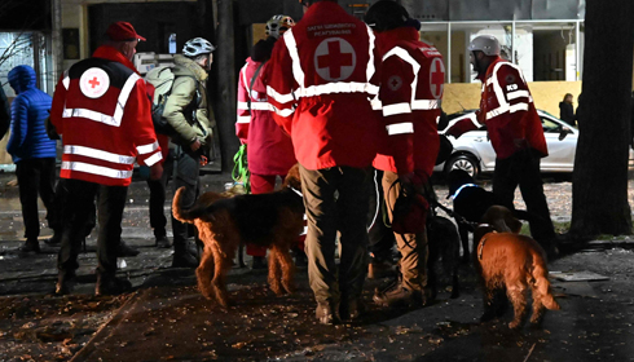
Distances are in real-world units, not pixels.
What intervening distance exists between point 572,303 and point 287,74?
8.18 feet

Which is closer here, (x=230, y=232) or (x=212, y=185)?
(x=230, y=232)

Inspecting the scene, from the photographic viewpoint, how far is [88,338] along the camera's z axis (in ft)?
18.3

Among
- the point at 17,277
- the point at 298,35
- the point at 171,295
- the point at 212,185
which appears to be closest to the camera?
the point at 298,35

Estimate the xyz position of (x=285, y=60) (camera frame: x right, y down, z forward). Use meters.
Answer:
(-0.19, -0.72, 5.53)

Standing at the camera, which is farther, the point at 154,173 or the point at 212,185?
the point at 212,185

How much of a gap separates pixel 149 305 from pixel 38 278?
192 centimetres

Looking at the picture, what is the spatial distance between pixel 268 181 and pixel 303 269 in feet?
2.83

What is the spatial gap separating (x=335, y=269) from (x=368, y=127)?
0.91 metres

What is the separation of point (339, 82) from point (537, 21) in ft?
76.9

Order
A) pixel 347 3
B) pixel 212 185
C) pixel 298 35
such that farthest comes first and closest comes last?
pixel 347 3 > pixel 212 185 > pixel 298 35

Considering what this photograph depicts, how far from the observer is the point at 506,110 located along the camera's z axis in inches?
310

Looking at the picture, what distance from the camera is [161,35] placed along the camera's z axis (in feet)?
91.2

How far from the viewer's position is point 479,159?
1785cm

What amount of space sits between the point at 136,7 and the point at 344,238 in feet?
76.4

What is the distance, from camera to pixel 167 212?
12524 mm

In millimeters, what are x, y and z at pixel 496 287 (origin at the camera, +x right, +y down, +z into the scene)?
(1061, 632, 5536)

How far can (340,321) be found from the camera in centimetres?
571

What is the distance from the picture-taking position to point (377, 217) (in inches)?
268

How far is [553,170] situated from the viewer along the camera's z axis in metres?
18.0

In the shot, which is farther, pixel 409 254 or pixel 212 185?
pixel 212 185

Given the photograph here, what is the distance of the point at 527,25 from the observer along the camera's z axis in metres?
27.8

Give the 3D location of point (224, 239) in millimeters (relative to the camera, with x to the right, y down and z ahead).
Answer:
(-621, 395, 6235)
